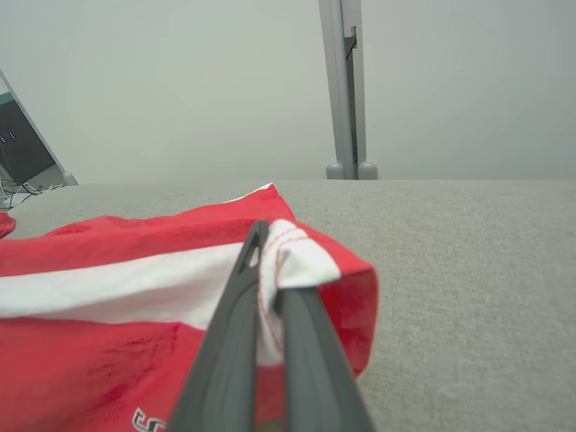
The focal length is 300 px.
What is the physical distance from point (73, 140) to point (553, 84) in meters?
1.17

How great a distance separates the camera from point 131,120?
0.76 meters

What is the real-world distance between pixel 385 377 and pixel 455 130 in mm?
503

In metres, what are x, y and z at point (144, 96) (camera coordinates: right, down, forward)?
(-0.354, -0.296, 0.698)

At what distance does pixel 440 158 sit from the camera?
1.869 ft

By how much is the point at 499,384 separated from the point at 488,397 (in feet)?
0.03

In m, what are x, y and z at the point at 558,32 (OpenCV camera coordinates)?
(0.385, -0.261, 0.408)

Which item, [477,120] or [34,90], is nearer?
[477,120]

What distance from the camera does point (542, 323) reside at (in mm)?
179

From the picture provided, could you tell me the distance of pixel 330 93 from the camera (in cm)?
56.3

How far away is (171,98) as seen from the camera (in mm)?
677

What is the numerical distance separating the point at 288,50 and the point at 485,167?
424 millimetres

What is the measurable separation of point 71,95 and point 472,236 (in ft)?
3.24

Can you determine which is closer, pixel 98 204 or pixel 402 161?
pixel 98 204

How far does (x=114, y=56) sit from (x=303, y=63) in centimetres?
46.0

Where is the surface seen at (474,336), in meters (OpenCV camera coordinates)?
(0.112, 0.073, 0.179)

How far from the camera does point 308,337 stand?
0.202 feet

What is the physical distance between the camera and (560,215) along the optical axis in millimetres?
253

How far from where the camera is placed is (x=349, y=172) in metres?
0.66

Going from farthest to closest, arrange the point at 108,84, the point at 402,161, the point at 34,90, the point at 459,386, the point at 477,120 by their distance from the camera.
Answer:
1. the point at 34,90
2. the point at 108,84
3. the point at 402,161
4. the point at 477,120
5. the point at 459,386

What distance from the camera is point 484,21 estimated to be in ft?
1.40

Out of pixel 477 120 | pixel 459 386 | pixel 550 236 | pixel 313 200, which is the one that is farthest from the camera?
pixel 477 120

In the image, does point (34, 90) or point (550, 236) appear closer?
point (550, 236)
